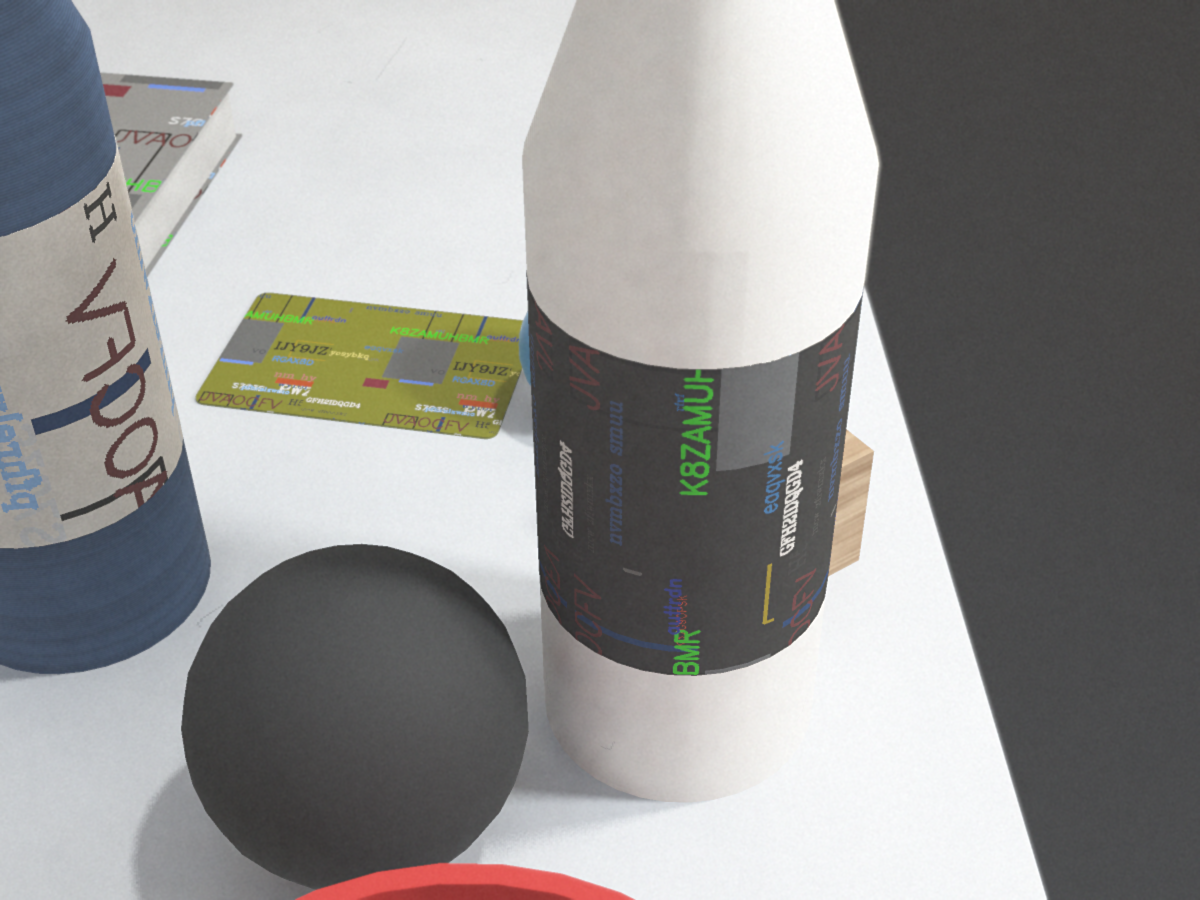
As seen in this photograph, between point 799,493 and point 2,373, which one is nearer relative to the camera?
point 799,493

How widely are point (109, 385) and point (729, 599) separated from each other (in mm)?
134

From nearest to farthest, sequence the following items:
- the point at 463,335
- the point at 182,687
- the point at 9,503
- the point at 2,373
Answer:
1. the point at 2,373
2. the point at 9,503
3. the point at 182,687
4. the point at 463,335

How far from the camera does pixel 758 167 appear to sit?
24.3cm

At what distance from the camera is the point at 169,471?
1.165 feet

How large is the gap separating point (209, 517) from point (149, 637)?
45mm

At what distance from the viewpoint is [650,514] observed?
0.932 feet

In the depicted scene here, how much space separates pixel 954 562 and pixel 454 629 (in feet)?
3.969

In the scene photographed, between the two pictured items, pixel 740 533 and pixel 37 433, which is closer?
pixel 740 533

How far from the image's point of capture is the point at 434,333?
46.2 cm

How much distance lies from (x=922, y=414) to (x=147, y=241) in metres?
1.217

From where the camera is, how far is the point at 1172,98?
211.3 centimetres

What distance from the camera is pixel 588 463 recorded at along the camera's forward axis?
0.284 metres

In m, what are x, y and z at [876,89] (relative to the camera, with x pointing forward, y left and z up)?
(2.136, -0.370, 0.483)

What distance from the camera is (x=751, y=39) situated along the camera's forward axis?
9.30 inches

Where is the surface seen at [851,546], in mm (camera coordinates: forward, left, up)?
(386, -61, -23)

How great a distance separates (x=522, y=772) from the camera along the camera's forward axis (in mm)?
342
